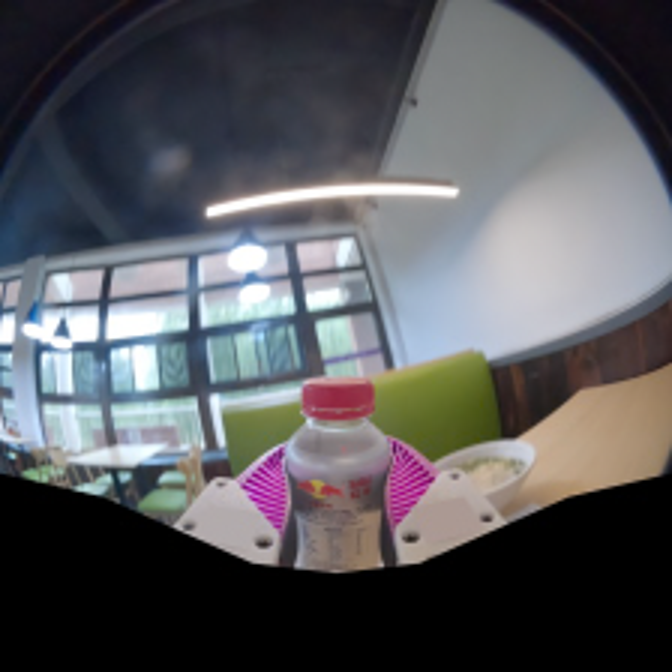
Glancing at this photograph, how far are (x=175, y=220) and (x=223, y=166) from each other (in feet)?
3.08

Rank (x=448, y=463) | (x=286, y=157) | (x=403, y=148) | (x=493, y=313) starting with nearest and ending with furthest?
(x=448, y=463) → (x=493, y=313) → (x=403, y=148) → (x=286, y=157)

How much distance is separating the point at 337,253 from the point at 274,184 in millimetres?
1287

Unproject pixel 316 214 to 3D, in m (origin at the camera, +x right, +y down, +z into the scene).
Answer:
(-0.261, -1.479, 2.991)

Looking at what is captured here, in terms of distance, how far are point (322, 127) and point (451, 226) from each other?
1426 millimetres

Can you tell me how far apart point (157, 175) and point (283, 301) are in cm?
209.0

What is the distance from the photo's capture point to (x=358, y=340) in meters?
3.11

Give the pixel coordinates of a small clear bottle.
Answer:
(337, 475)

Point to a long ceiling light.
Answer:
[331,193]

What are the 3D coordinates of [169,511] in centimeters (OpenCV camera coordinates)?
(-102.9, 108.3, 104.3)

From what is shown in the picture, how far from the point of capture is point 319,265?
10.605 ft

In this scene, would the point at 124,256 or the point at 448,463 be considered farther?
the point at 124,256

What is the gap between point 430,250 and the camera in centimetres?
193.5

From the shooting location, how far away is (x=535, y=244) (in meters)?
0.94

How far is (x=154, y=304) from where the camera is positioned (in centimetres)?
254.3

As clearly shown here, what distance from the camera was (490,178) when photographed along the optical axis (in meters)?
1.09

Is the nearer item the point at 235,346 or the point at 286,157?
the point at 286,157

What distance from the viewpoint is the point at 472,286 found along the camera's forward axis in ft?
5.04

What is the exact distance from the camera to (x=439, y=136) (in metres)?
1.34
